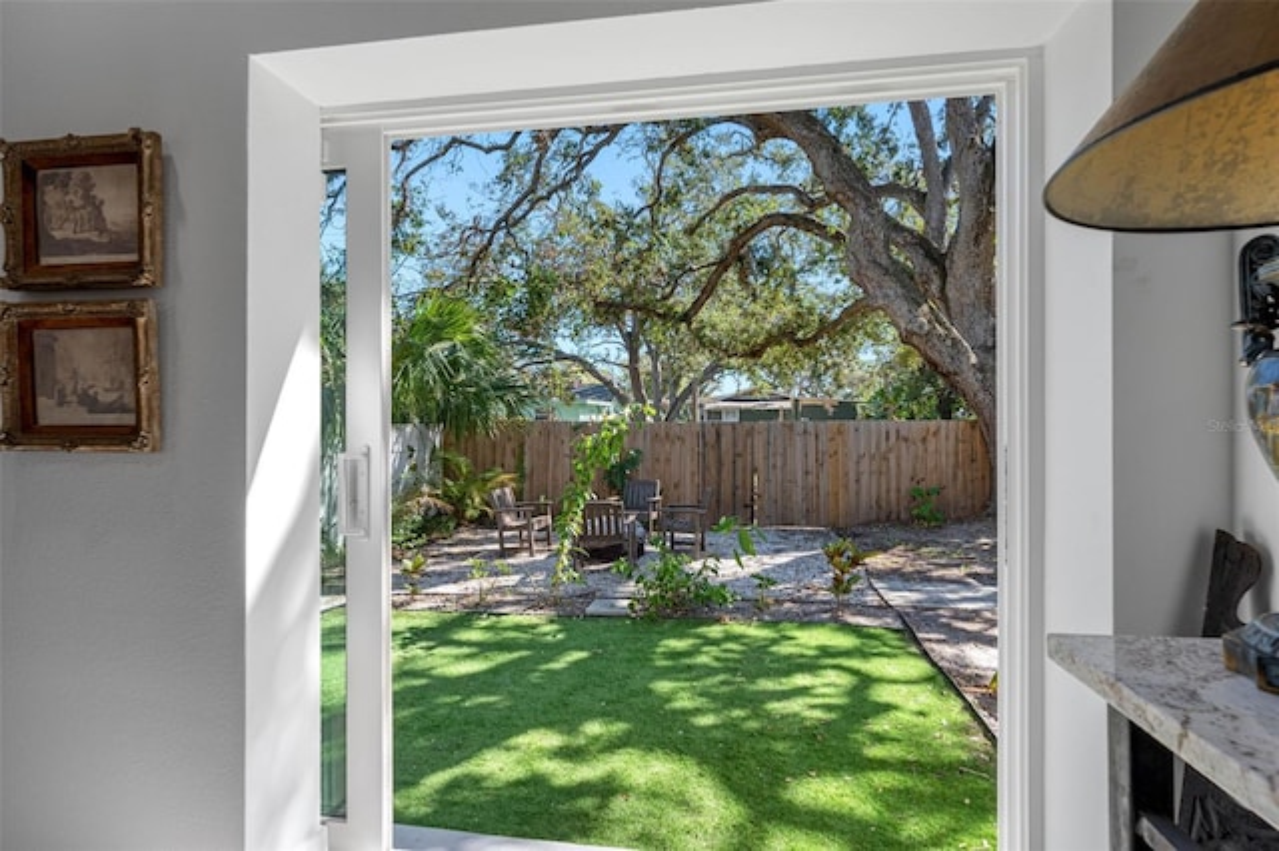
[request] What's the depth of the dark decorative object at 1228,582 in this frame? I need it in metres. Answer in JSON.
[reply] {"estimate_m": 1.89}
[request] How far does the window glass pane extend at its longest? I need it in metres. Answer in JSON.
[reply] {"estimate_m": 1.84}
[request] Set the gripper width for the dark decorative object at 1228,582: how wide is it? I need it in metres. Answer in JSON.
[reply] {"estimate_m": 0.10}
[request] How far does the camera sit from the window glass pane? I need it in metres. Answer in JSON.
[reply] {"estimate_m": 2.52}
